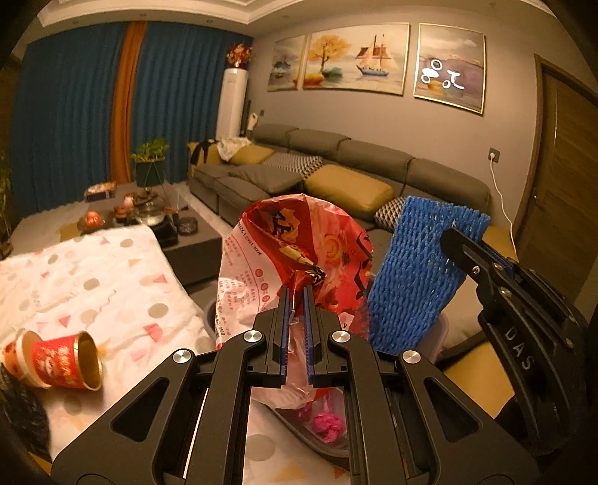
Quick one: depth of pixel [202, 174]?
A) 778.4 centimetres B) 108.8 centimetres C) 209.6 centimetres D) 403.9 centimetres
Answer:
C)
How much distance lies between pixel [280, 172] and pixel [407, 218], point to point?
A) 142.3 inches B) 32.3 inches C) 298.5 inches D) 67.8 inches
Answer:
D)
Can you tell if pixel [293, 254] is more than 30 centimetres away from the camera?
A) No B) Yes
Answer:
A)
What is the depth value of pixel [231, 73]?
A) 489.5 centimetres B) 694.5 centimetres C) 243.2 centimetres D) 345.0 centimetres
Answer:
C)
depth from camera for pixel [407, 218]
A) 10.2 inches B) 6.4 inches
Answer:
B)
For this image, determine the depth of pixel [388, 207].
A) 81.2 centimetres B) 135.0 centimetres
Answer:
B)
